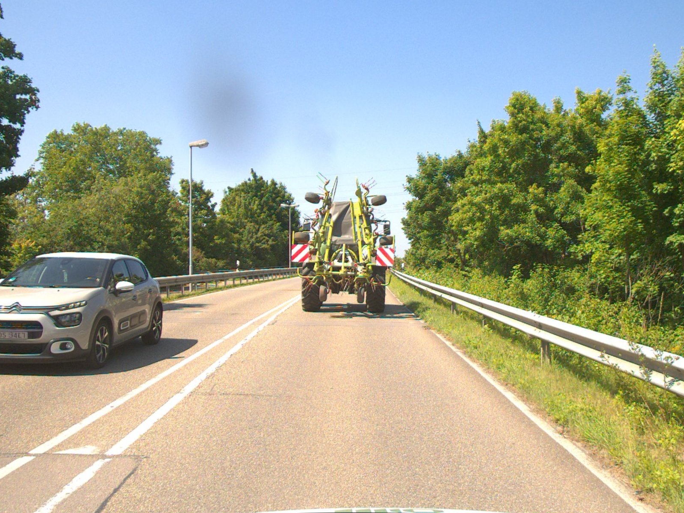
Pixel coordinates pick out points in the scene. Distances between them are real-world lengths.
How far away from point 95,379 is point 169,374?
88 cm

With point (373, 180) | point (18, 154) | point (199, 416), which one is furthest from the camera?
point (18, 154)

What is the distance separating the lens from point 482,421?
6.36 m

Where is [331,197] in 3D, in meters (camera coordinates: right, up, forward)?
(-0.27, 1.45, 17.74)

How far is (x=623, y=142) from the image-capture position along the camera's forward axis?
19461 millimetres

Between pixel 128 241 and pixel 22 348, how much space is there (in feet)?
89.6

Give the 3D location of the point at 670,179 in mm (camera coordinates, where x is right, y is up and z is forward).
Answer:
(9292, 2077, 19397)

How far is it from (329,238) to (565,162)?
16614 mm

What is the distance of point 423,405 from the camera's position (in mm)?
7151

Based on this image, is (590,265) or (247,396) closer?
(247,396)

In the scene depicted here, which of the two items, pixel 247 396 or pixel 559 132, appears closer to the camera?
pixel 247 396

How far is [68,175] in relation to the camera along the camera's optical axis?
73.6 meters

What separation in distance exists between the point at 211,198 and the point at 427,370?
57.4 metres

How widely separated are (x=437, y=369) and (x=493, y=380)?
0.98 m

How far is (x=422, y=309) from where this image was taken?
18.4 meters

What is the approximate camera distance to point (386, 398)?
290 inches

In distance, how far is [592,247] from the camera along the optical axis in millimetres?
23391

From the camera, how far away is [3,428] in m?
6.09

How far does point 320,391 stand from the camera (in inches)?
304

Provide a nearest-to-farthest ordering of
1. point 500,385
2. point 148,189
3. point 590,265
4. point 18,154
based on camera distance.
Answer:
1. point 500,385
2. point 18,154
3. point 590,265
4. point 148,189

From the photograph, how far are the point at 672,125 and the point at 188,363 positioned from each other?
14.8 m

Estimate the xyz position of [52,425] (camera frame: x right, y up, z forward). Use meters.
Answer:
(-2.55, -1.42, 6.14)

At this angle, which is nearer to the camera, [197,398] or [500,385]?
[197,398]
